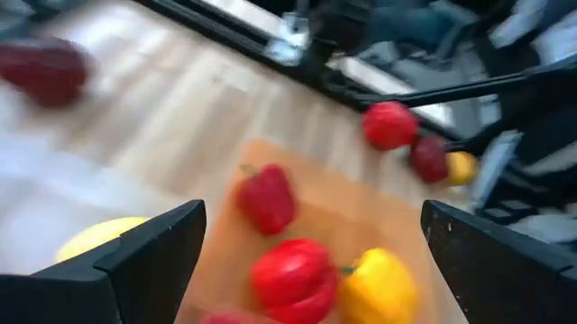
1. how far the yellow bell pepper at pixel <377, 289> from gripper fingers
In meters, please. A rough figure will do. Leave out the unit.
0.23
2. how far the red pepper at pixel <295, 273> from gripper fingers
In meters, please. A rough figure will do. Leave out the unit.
0.16
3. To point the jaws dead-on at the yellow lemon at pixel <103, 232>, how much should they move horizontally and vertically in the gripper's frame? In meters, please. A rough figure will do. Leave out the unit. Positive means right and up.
[-0.16, -0.08]
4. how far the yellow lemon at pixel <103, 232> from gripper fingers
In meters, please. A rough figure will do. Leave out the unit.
0.20
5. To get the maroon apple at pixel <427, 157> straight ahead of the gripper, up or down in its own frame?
down
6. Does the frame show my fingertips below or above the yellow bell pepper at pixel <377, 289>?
above
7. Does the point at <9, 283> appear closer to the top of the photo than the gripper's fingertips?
no
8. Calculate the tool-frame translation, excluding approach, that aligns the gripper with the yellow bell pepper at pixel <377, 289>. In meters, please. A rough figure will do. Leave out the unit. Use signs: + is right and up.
[0.08, -0.16]
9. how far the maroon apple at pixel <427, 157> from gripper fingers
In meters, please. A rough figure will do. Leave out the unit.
0.45
